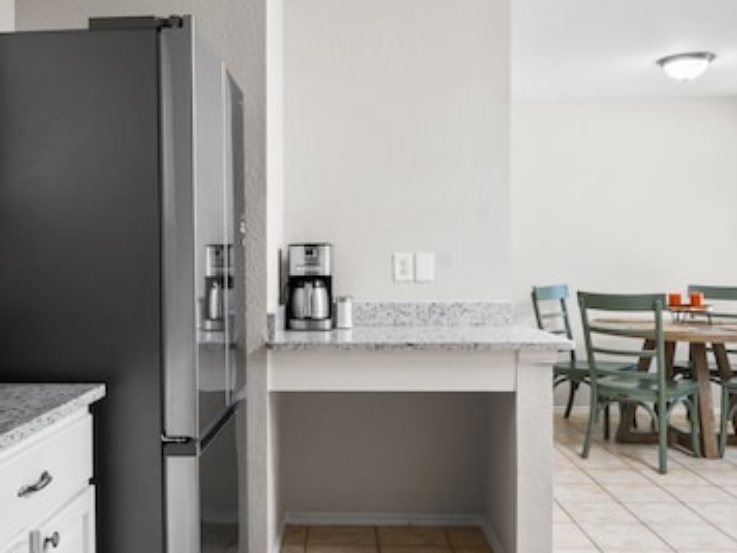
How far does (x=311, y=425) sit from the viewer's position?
11.3 ft

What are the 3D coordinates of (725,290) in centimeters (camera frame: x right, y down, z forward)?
(249, 11, 585)

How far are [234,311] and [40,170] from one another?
766 millimetres

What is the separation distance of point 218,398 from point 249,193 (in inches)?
36.0

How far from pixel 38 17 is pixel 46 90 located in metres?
1.16

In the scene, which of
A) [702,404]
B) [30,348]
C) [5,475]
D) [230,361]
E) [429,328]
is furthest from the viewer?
[702,404]

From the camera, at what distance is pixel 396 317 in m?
3.41

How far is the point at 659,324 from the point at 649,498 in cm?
98

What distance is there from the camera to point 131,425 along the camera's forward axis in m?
1.76

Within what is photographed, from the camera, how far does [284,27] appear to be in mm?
3412

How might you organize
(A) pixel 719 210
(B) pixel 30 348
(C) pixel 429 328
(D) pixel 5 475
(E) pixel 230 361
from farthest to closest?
(A) pixel 719 210, (C) pixel 429 328, (E) pixel 230 361, (B) pixel 30 348, (D) pixel 5 475

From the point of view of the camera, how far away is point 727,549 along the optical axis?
330 cm

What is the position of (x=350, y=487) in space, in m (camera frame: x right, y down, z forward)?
(-0.08, 0.93, 3.49)

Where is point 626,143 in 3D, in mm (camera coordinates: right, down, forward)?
(1919, -990, 6231)

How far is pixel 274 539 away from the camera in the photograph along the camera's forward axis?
295cm

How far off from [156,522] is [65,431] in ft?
1.15

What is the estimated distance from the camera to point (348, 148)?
342cm

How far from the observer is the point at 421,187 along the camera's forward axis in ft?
11.2

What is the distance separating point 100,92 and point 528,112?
4898 millimetres

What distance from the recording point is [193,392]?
1.78 metres

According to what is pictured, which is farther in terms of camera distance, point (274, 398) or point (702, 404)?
point (702, 404)

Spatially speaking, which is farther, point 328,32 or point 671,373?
point 671,373
